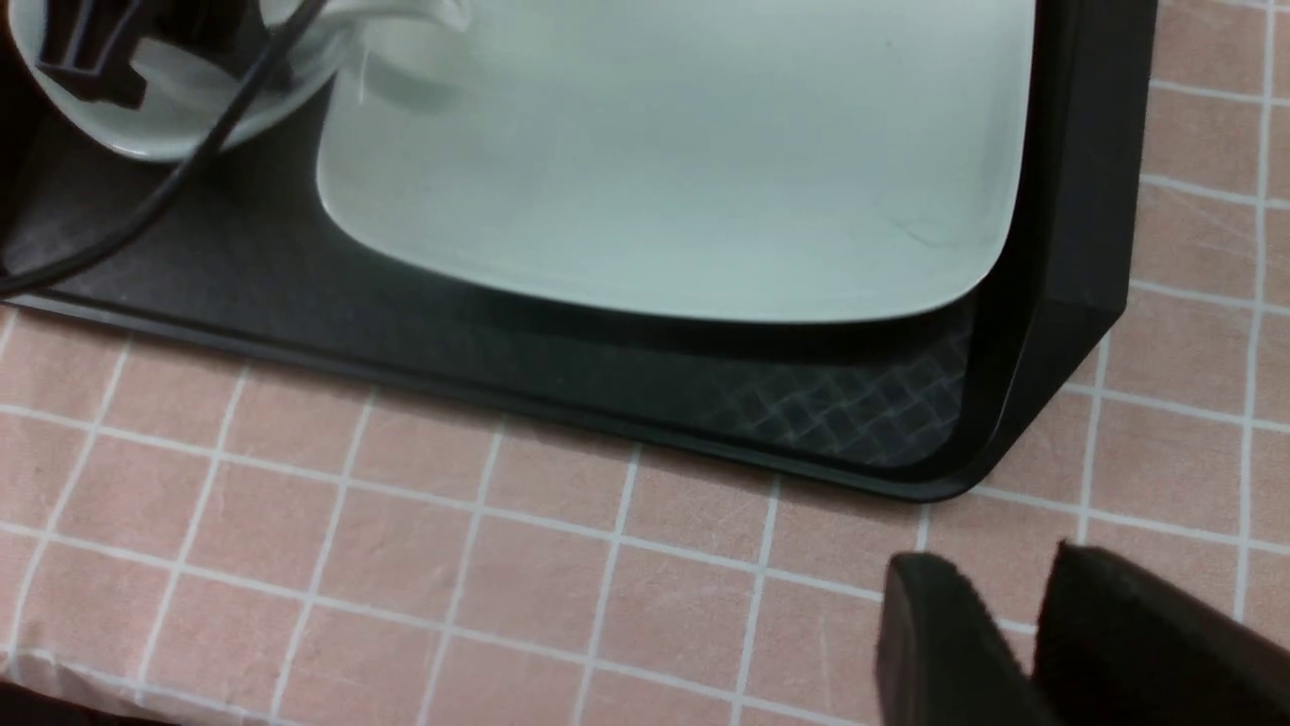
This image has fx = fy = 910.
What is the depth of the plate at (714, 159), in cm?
31.8
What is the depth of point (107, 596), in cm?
31.8
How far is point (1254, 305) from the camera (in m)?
0.319
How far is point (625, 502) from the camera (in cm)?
31.5
